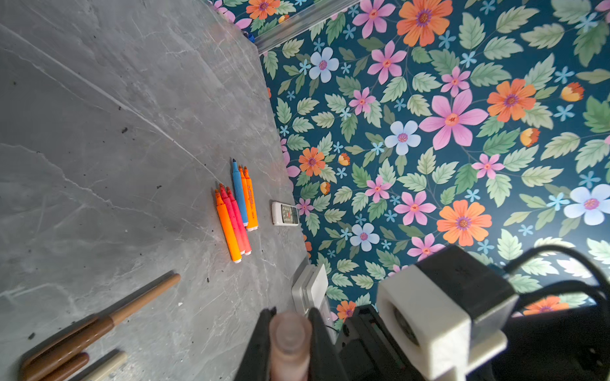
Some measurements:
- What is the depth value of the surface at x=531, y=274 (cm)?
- About 59.3 cm.
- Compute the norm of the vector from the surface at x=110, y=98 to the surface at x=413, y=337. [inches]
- About 13.6 in.
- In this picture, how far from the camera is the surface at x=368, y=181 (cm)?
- About 68.7 cm.
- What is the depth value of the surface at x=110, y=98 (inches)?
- About 9.5 in.
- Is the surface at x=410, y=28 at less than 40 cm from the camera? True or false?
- False.
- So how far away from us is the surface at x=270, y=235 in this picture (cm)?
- About 51.1 cm.
